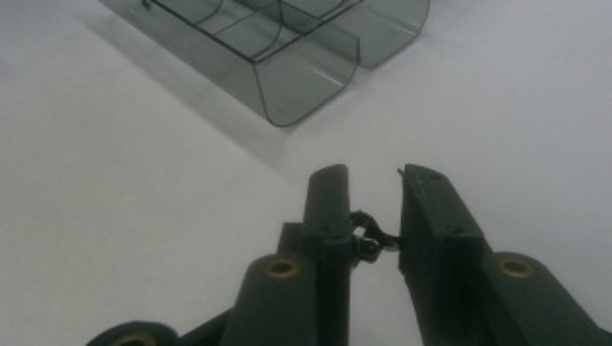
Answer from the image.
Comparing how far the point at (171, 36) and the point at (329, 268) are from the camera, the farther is the point at (171, 36).
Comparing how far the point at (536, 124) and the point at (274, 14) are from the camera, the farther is the point at (274, 14).
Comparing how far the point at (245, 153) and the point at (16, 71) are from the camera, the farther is the point at (16, 71).
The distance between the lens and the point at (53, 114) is 9.5 in.
